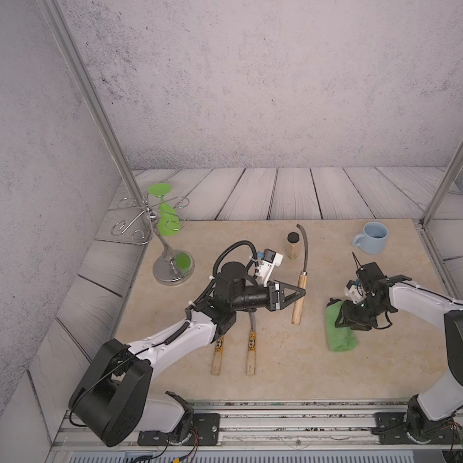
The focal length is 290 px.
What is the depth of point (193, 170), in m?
1.090
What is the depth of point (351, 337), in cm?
88.1
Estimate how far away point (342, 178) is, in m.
1.120
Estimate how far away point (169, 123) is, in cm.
95.2
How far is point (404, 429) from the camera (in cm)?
74.0
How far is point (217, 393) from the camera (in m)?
0.810
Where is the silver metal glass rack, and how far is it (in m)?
(171, 267), 1.070 m
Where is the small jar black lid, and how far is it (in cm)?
(292, 240), 105.1 cm
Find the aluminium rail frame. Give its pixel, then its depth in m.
(269, 429), 0.757 m
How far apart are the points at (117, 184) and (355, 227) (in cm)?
93.7
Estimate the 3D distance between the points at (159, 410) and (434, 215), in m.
1.192
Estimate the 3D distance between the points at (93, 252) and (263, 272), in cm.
54.8
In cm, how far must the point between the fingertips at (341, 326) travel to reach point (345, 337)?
5.6
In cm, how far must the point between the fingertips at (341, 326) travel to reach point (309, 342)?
10.9
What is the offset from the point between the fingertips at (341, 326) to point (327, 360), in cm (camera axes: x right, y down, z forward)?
-4.9, 9.0, -3.8
